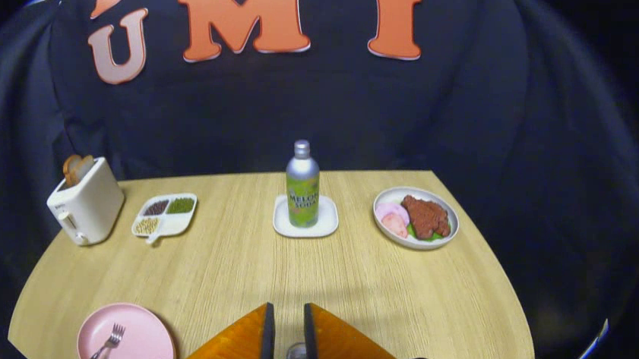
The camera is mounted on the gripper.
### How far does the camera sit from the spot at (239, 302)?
13.2 inches

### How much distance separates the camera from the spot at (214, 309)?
12.5 inches

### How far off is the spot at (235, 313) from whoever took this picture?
12.4 inches

